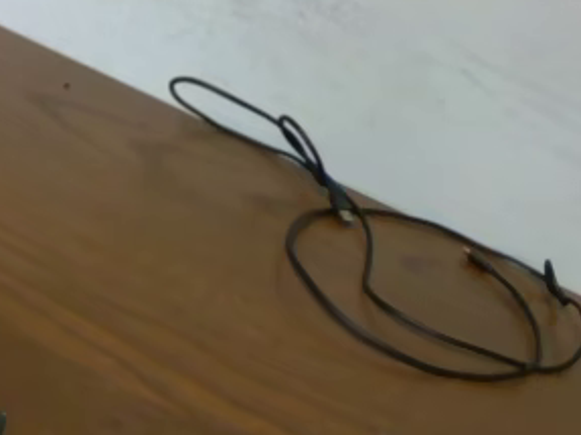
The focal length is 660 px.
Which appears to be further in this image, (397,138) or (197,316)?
(397,138)

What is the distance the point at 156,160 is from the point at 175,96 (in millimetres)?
122

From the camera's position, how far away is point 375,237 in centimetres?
57.3

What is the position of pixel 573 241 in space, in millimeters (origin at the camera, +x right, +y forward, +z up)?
(270, 601, -23)

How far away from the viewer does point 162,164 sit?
1.815 feet

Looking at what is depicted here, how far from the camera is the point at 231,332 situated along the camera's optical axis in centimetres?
39.9

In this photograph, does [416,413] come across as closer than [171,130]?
Yes

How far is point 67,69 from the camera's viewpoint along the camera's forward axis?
648 millimetres

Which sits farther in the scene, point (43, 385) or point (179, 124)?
point (179, 124)

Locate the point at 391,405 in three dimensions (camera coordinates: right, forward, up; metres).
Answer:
(0.062, 0.389, -0.115)

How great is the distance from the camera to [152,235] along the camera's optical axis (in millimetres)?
462

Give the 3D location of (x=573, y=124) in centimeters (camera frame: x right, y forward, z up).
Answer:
(25.1, 56.4, 8.3)

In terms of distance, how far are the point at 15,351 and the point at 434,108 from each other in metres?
0.405

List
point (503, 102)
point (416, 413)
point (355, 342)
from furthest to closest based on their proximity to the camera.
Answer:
1. point (503, 102)
2. point (355, 342)
3. point (416, 413)

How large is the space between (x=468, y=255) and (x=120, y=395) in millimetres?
375

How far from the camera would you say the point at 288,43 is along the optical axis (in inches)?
23.85

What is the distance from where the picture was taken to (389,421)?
0.376 meters

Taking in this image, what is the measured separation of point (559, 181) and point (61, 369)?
0.453 meters

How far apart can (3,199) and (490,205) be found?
1.345 feet

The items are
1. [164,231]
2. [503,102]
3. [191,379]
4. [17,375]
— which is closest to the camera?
[17,375]

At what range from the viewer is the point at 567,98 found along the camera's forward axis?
0.558 metres

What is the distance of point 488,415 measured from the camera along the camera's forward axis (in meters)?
0.412

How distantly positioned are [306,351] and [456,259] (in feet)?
0.767
